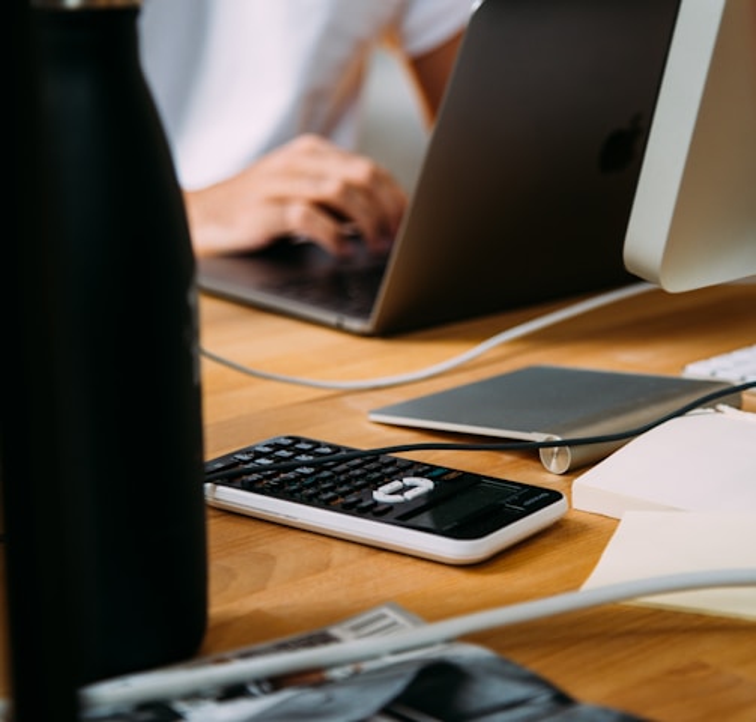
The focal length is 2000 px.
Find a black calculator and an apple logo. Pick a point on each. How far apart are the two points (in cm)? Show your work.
Black calculator: at (379, 500), depth ~ 94.6 cm
Apple logo: at (619, 146), depth ~ 130.9 cm
Difference in the image plane ~ 26.0 cm
Depth difference = 130.9 - 94.6 = 36.3 cm
Total distance = sqrt(difference in the image plane**2 + depth difference**2) = sqrt(26.0**2 + 36.3**2) = 44.7 cm
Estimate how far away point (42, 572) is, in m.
0.678
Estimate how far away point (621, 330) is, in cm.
128.4
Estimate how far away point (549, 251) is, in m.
1.327
